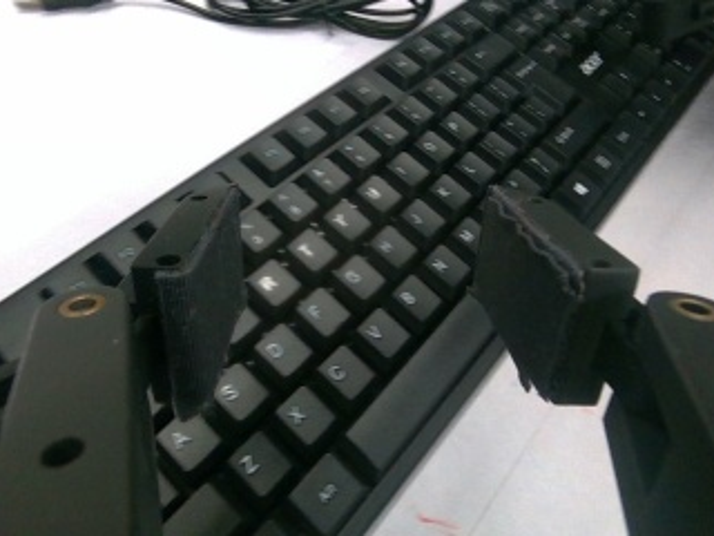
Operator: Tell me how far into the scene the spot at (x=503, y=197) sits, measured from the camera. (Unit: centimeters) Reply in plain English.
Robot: From the lens, the spot at (x=503, y=197) is about 10.6 cm away.
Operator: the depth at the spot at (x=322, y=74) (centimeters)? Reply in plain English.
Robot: Along the camera's viewing axis, the spot at (x=322, y=74) is 24.9 cm out.
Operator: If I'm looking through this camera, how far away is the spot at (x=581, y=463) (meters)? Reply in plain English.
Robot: In camera coordinates, the spot at (x=581, y=463) has a depth of 0.176 m.
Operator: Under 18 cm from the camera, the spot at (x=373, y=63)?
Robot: no
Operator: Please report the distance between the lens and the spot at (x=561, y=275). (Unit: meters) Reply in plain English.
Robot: The camera is separated from the spot at (x=561, y=275) by 0.084 m.
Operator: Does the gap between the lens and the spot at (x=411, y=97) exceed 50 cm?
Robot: no
